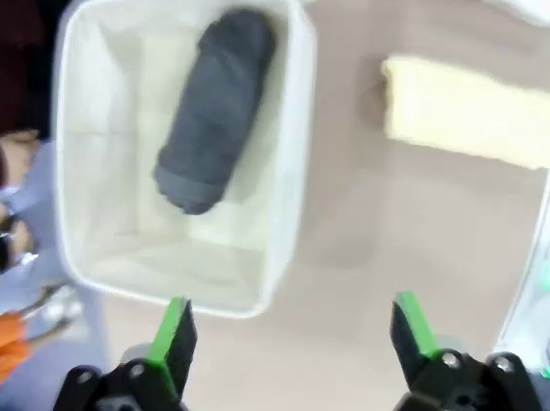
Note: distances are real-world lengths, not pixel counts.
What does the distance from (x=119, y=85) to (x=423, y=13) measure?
35.0cm

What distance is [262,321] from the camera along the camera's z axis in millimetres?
462

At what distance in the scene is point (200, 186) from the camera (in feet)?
1.149

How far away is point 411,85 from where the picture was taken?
296mm

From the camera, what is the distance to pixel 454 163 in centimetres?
37.2

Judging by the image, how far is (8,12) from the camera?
354 mm

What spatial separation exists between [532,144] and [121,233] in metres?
0.478

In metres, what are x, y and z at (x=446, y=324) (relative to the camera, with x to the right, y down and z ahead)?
(0.229, 0.160, 0.421)

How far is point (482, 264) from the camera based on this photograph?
1.295ft

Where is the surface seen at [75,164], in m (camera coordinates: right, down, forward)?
(-0.199, -0.040, 0.314)

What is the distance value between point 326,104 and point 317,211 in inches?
4.90

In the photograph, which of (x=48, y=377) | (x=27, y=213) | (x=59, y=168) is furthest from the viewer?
(x=48, y=377)

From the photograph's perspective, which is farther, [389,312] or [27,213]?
[27,213]

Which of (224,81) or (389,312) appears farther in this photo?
(389,312)

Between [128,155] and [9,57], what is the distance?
0.880 ft

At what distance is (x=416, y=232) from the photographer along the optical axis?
40.0 centimetres

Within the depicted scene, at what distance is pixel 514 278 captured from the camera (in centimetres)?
39.1

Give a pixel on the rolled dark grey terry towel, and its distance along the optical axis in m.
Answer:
[215,112], 0.325 m
